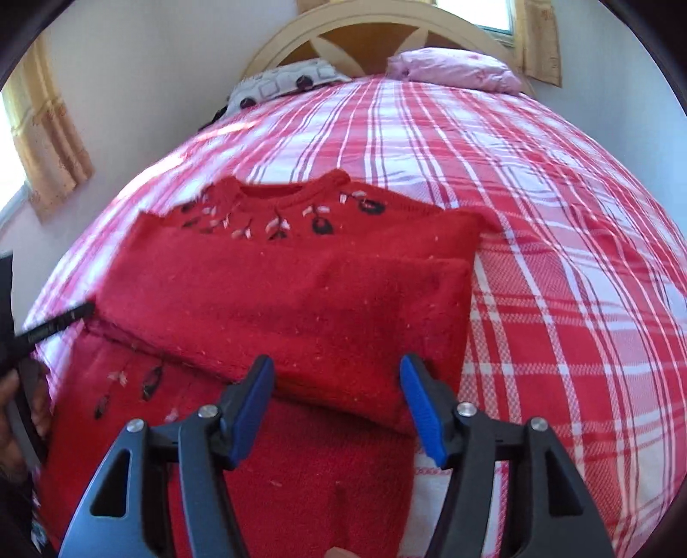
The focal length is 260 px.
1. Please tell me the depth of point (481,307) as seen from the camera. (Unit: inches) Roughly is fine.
6 in
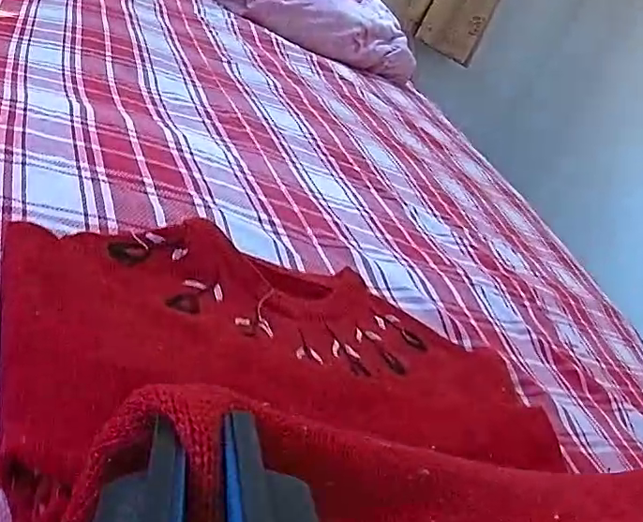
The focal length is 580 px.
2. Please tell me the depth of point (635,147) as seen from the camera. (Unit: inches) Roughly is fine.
72 in
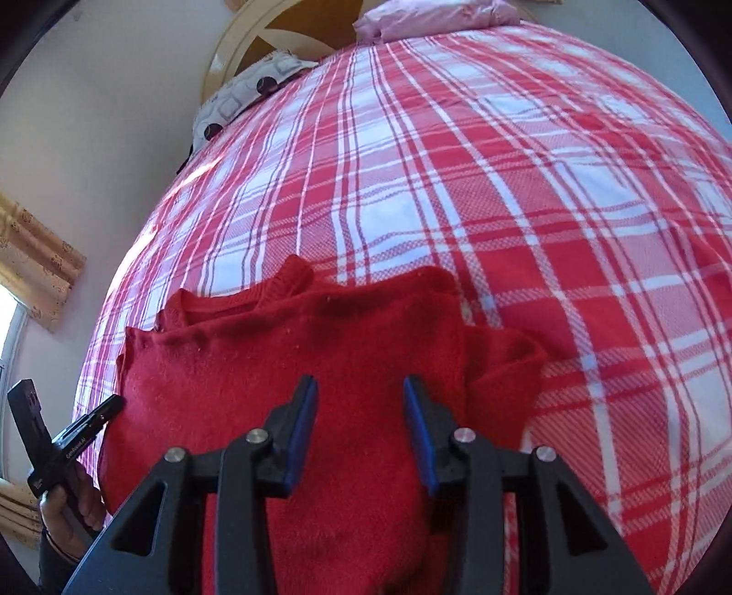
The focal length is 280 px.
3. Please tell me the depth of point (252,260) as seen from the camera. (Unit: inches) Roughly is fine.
9 in
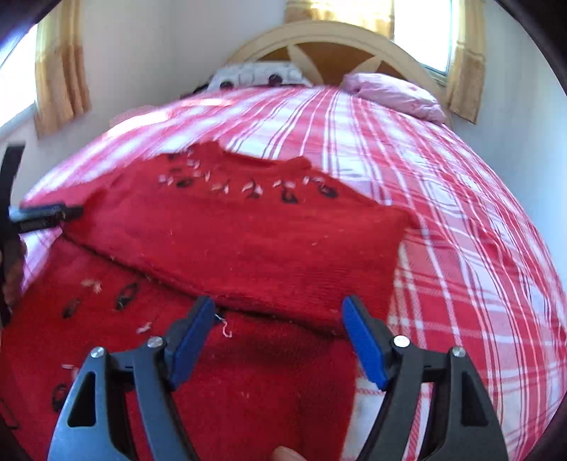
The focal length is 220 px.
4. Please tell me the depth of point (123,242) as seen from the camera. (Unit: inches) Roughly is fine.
7 in
